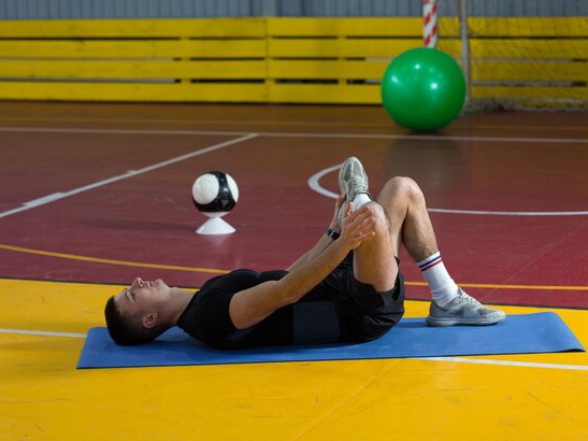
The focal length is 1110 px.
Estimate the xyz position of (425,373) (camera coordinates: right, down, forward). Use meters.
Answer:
(0.60, 0.70, 5.09)

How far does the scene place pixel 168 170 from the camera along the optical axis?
37.5 ft

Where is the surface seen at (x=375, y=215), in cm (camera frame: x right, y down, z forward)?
(37, -2, 506)

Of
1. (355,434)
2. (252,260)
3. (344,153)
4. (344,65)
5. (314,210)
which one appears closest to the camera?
(355,434)

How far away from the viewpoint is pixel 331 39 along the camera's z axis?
17007mm

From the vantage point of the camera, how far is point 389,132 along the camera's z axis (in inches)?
547

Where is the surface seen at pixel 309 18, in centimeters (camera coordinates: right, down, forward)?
(23, -311, 1710)

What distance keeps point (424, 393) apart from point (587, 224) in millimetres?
3934

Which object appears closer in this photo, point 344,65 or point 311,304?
point 311,304

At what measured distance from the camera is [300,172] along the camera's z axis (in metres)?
11.1

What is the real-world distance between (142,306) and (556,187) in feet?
18.2

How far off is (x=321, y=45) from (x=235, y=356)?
12.1m

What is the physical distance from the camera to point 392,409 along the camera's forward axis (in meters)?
4.66

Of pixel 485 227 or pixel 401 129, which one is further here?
pixel 401 129

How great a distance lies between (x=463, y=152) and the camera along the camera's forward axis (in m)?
12.2

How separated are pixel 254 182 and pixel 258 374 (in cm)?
558

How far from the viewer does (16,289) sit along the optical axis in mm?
6839

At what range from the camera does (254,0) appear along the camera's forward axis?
58.5 ft

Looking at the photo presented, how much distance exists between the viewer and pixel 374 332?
5431 millimetres

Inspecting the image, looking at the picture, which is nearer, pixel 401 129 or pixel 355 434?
pixel 355 434

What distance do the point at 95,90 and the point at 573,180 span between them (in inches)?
408

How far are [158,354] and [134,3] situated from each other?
1390cm

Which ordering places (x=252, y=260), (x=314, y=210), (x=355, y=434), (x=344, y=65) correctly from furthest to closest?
(x=344, y=65), (x=314, y=210), (x=252, y=260), (x=355, y=434)
